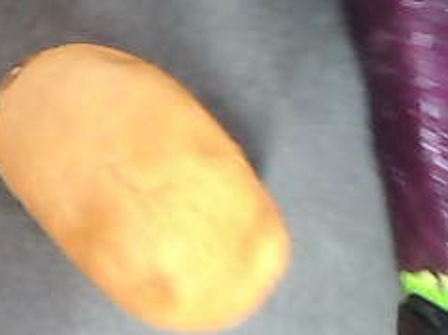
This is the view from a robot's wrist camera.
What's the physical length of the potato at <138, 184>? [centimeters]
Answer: It measures roughly 9.6 centimeters.
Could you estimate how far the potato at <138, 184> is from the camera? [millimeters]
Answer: About 218 millimeters from the camera.
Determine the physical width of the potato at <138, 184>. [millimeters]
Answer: Looks like 55 millimeters.
